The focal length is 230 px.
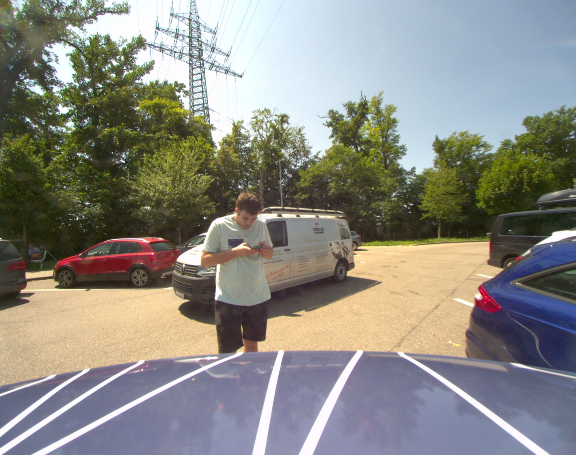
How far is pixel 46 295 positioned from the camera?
6.59m

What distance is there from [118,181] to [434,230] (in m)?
40.3

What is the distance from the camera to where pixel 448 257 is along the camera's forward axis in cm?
1291

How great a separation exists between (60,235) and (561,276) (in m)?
27.0

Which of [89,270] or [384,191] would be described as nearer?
[89,270]

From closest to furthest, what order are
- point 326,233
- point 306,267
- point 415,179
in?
point 306,267, point 326,233, point 415,179

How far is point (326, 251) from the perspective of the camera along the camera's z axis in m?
6.24

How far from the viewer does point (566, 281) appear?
57.2 inches

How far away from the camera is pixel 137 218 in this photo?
54.5 ft

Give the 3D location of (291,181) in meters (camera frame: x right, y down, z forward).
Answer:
(0.42, -5.80, 29.77)

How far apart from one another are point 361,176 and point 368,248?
54.2 feet

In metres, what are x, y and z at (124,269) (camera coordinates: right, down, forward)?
(-4.80, 1.25, 6.69)

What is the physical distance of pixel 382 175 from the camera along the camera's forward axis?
3013cm

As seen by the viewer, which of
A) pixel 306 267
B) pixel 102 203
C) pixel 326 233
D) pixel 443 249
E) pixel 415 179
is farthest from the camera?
pixel 415 179

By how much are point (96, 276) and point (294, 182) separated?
25021mm

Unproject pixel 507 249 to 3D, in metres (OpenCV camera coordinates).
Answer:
(6.25, 0.63, 6.78)

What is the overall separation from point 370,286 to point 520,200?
1115 inches

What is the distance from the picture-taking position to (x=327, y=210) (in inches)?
1112

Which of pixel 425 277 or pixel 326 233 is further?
pixel 425 277

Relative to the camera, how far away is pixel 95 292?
689 cm

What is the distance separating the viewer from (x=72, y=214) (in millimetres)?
18842

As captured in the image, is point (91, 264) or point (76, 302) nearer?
point (76, 302)

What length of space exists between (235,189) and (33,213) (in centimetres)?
1628
